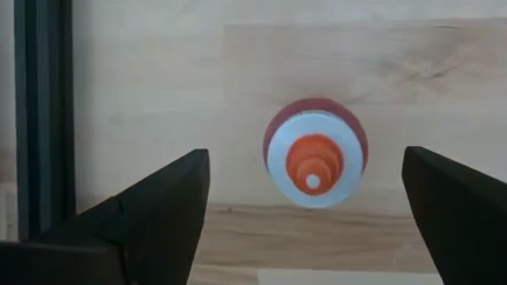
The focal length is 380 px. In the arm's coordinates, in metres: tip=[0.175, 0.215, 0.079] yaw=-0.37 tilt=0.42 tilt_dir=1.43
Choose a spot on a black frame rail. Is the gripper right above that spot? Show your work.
Black frame rail: pixel (41, 60)
Where the gripper would land: (314, 143)
Error right in the picture: about -0.145 m
Error up in the picture: about 0.046 m
Picture right, in the arm's axes = (cos(yaw), sin(yaw)) = (cos(-0.37), sin(-0.37)) = (0.932, -0.362)
Picture up, in the arm's axes = (-sin(yaw), cos(yaw)) = (0.362, 0.932)
Move = error right * picture right + error up * picture up = -0.145 * (0.932, -0.362) + 0.046 * (0.362, 0.932) = (-0.118, 0.095) m
New position = tip + move = (0.175, 0.215) + (-0.118, 0.095) = (0.057, 0.310) m
Distance to move = sqrt((-0.118)^2 + 0.095^2) = 0.151 m
Lined up (within 0.02 m)? 0.151 >= 0.02, so no
